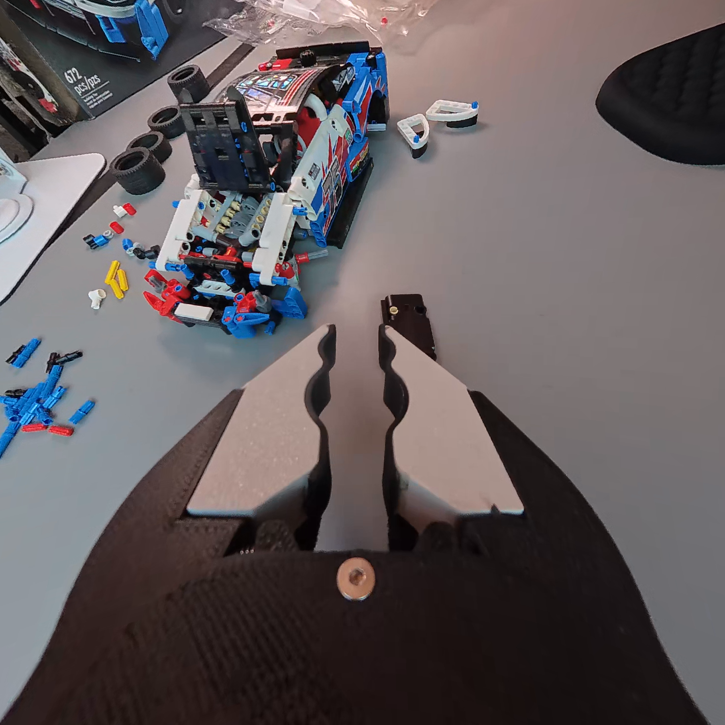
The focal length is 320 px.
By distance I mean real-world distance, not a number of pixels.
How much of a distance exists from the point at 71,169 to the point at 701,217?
1.872 feet

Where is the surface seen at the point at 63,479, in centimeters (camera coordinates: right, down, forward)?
(-17.7, 6.9, 18.9)

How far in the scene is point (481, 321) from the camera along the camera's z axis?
19.2 centimetres

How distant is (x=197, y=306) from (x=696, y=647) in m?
0.27

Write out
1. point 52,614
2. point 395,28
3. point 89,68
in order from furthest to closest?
1. point 89,68
2. point 395,28
3. point 52,614

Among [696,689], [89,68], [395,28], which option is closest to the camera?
[696,689]

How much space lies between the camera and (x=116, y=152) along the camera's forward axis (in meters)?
0.36

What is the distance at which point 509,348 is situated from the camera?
181 millimetres

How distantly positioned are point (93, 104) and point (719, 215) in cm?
64.8

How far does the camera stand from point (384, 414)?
0.18 m

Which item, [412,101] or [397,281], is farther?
[412,101]

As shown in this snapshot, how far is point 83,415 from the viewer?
0.20 meters

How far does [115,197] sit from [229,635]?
41.0cm

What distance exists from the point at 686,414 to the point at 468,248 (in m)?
0.14

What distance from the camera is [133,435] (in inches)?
7.67

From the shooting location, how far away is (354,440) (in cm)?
17.2

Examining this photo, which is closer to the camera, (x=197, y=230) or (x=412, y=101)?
(x=197, y=230)

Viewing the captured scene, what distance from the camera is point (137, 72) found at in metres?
0.42

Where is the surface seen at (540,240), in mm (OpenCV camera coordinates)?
(117, -80, 211)

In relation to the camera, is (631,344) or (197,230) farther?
(197,230)

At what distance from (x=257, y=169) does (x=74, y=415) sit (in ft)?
0.63

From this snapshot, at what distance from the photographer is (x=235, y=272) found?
0.659 ft

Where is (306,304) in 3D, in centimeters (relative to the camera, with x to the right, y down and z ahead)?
(-3.7, -3.8, 21.0)
